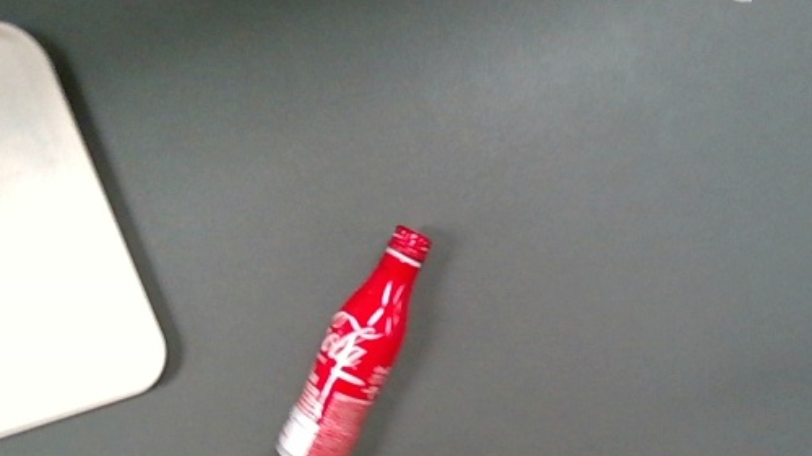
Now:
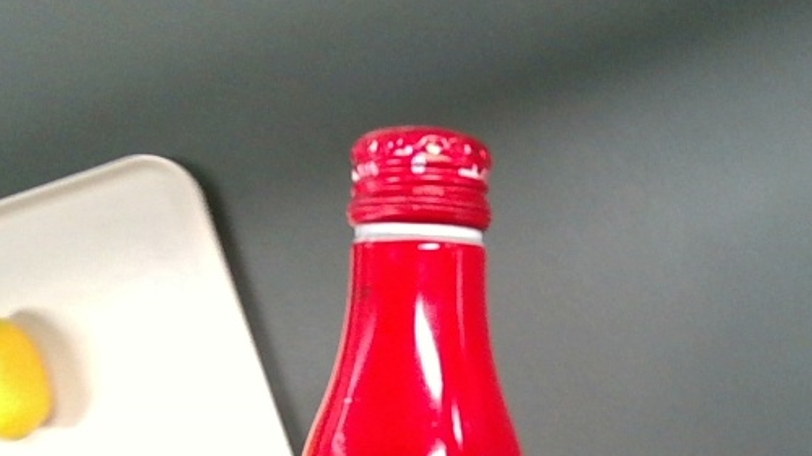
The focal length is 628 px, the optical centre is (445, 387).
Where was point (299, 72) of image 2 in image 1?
out of view
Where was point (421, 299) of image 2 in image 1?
moved
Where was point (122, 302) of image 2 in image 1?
out of view
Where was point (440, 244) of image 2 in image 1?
moved
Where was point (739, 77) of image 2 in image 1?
out of view
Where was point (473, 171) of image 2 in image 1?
moved
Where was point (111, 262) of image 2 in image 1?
out of view
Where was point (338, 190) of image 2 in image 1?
[181, 62]
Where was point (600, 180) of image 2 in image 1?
[423, 52]
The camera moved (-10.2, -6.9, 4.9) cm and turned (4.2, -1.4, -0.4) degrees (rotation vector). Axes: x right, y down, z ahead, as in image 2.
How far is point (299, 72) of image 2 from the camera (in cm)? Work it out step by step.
Same point in image 1: out of view, so can't triangulate
Estimated depth ≈ 39.0 cm
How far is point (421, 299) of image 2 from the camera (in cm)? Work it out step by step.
Same point in image 1: it moved, so can't triangulate
Estimated depth ≈ 11.1 cm
